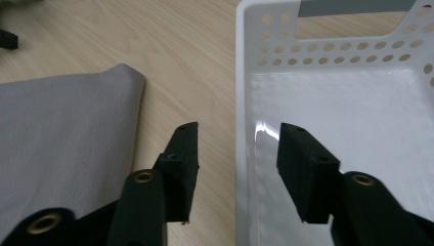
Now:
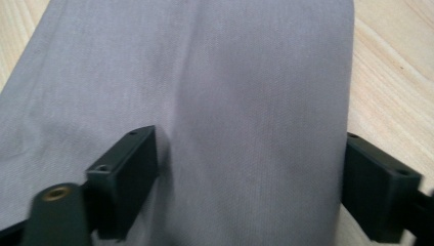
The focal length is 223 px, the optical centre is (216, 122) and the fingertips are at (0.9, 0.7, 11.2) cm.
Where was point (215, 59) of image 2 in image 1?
[61, 125]
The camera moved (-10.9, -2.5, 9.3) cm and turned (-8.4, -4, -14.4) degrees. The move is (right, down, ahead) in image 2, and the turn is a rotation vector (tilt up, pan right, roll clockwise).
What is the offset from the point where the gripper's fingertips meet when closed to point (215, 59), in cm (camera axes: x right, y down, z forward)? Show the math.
Match in image 1: (61, 125)
Lens distortion: small
Corrected for the turn = (61, 125) rotated by (8.4, 4, 14.4) degrees = (88, 57)
Shift in x = 88 - 215 = -127 px
Pixels from centre = 88 - 216 = -128 px
Depth = (focal length · move right - pixels from centre · move ahead) / shift = (223 · (-10.9) - (-128) · 9.3) / (-127) = (-2430.7 - (-1190.4)) / (-127) = -1240.3 / (-127) = 9.8 cm
Right of the camera = (x - centre x) · depth / focal length = (215 - 216) · 9.8 / 223 = 0.0 cm
Down from the camera = (y - centre y) · depth / focal length = (59 - 122) · 9.8 / 223 = -2.8 cm
Offset = (right, down, depth) - fingertips = (0.0, -2.8, 9.8) - (0.9, 0.7, 11.2) = (-0.9, -3.5, -1.4) cm
Between the fingers? no
